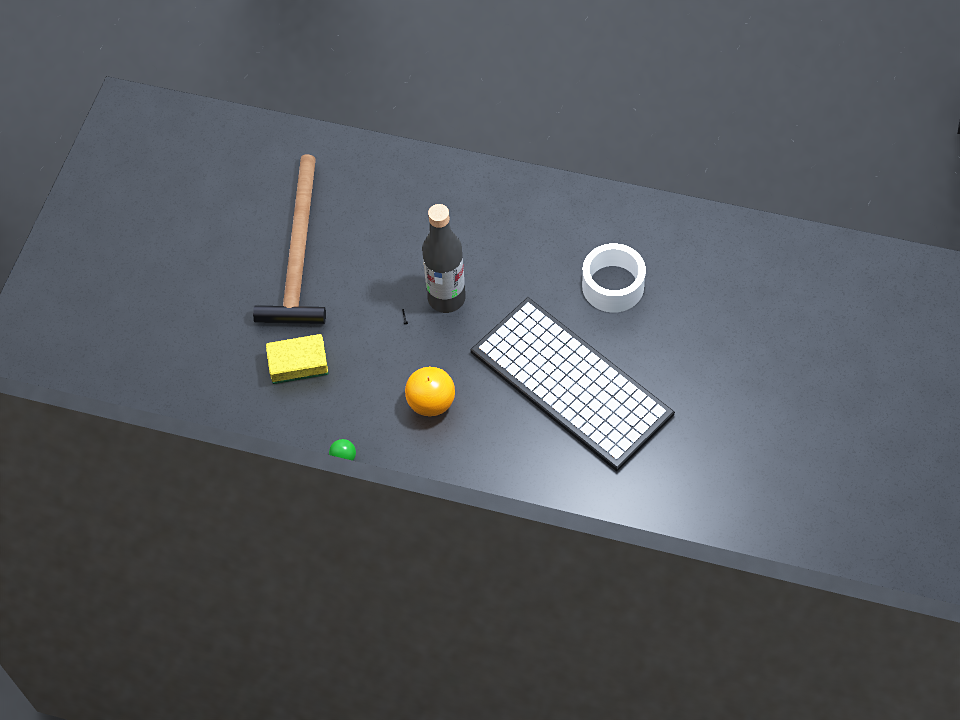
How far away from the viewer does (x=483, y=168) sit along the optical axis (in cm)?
284.8

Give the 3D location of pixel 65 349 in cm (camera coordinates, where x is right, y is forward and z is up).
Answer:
(-64.6, 270.1, 1.6)

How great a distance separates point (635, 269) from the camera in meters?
2.712

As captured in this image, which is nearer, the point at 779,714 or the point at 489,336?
the point at 779,714

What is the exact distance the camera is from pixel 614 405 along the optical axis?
2.600 meters

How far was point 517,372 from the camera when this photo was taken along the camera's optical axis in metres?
2.636

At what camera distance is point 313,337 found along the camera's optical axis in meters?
2.659

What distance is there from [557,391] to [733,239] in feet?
1.318

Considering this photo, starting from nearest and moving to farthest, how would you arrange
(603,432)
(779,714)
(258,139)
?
(779,714)
(603,432)
(258,139)

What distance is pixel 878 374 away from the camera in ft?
8.630

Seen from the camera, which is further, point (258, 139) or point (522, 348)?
point (258, 139)

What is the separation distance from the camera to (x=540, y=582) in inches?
82.22

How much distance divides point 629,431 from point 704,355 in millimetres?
183

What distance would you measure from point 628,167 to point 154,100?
1334 mm

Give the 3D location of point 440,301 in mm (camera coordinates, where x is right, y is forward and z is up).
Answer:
(-61, 2684, 91)

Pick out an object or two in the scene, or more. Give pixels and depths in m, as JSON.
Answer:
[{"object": "ball", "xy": [343, 449], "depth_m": 2.553}]

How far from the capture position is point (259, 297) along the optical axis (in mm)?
2737

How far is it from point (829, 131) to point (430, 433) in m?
1.739
